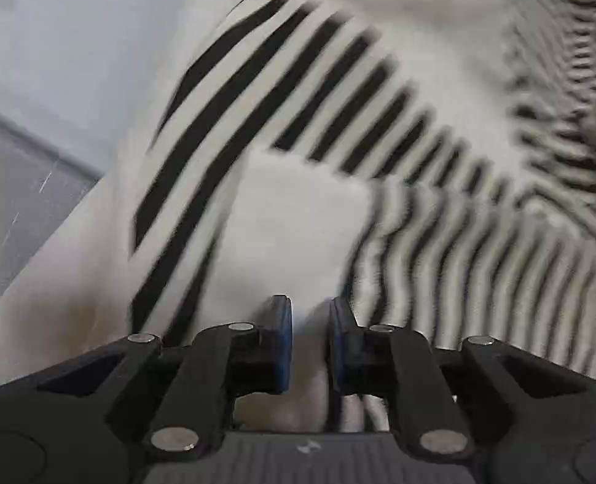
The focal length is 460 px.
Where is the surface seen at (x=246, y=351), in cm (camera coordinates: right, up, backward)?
(-1.2, -2.5, -10.3)

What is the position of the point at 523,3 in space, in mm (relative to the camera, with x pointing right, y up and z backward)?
(159, 165, -260)

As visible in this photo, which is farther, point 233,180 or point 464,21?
point 464,21

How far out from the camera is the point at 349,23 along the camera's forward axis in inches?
8.58

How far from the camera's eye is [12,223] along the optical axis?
6.56 inches

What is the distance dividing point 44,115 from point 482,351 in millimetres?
192

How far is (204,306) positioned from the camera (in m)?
0.173

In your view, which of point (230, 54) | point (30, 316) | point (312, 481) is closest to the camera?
point (312, 481)

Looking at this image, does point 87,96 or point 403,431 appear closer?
point 403,431

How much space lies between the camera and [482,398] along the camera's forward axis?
7.8cm

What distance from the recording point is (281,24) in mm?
206

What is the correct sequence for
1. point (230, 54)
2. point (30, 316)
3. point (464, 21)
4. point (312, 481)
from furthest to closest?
point (464, 21)
point (230, 54)
point (30, 316)
point (312, 481)

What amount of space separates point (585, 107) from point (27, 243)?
1.144 ft

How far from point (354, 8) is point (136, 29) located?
11.5cm

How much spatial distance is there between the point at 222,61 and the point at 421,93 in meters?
0.107

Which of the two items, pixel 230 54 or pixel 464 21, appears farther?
pixel 464 21

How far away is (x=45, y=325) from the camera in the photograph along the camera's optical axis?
0.166 meters

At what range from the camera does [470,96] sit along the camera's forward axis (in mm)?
243

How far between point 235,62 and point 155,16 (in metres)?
0.051

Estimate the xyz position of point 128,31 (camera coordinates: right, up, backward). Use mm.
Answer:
(-83, 100, -192)

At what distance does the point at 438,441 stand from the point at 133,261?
0.470ft

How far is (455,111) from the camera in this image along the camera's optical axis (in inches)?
9.29

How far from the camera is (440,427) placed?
0.064m
